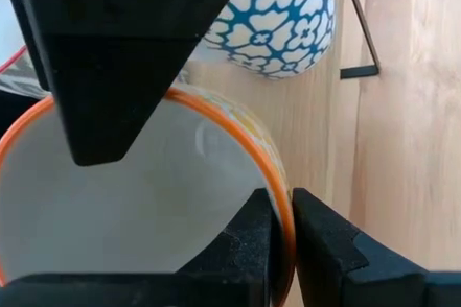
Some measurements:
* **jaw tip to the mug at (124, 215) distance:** 5.7 centimetres
